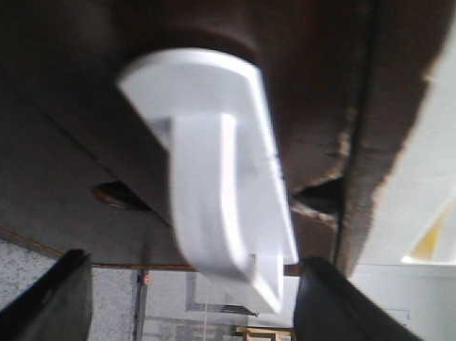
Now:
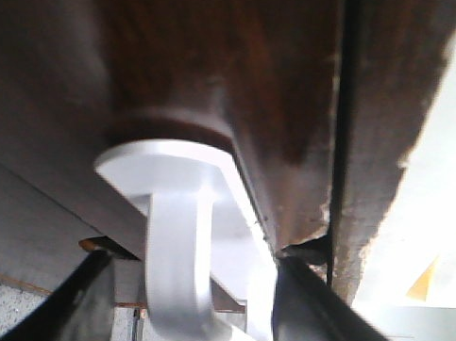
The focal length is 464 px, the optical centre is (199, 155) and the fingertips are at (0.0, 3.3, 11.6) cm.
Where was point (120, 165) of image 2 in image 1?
[142, 79]
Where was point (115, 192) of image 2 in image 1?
[135, 116]
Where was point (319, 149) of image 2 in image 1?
[344, 62]
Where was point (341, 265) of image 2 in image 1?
[353, 211]
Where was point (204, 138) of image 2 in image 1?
[229, 48]
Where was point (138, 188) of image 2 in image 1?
[160, 110]
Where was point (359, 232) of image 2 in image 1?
[375, 168]
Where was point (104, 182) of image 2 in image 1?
[124, 102]
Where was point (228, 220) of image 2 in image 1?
[249, 151]
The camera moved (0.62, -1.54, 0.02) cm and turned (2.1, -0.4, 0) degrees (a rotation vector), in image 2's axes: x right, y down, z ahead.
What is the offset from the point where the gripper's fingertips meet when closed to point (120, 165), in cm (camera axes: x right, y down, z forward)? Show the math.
In image 1: (142, 79)
Lens distortion: small
Corrected for the turn = (142, 79) rotated by (-2.1, 0.4, 0) degrees = (146, 96)
Parallax in y = 96 - 165 = -69 px
Pixels from centre = 96 - 155 = -59 px
Depth = (focal length * move down - pixels from centre * move ahead) / parallax = (464 * (-1.54) - (-59) * 0.02) / (-69) = (-714.56 - (-1.18)) / (-69) = -713.38 / (-69) = 10.3 cm
Right of the camera = (x - centre x) * depth / focal length = (120 - 199) * 10.3 / 464 = -1.8 cm
Down from the camera = (y - centre y) * depth / focal length = (165 - 155) * 10.3 / 464 = 0.2 cm
Offset = (right, down, depth) - fingertips = (-1.8, 0.2, 10.3) - (0.0, 3.3, 11.6) = (-1.8, -3.1, -1.3) cm
Is that point where the fingertips would close? no
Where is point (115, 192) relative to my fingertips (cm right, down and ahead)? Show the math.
In image 1: (135, 116)
Lens distortion: small
Corrected for the turn = (135, 116) rotated by (-2.1, 0.4, 0) degrees = (138, 133)
Parallax in y = 133 - 192 = -59 px
Pixels from centre = 133 - 155 = -22 px
Depth = (focal length * move down - pixels from centre * move ahead) / parallax = (464 * (-1.54) - (-22) * 0.02) / (-59) = (-714.56 - (-0.44)) / (-59) = -714.12 / (-59) = 12.1 cm
Right of the camera = (x - centre x) * depth / focal length = (115 - 199) * 12.1 / 464 = -2.2 cm
Down from the camera = (y - centre y) * depth / focal length = (192 - 155) * 12.1 / 464 = 1.0 cm
Offset = (right, down, depth) - fingertips = (-2.2, 1.0, 12.1) - (0.0, 3.3, 11.6) = (-2.2, -2.3, 0.5) cm
Is that point where the fingertips would close? no
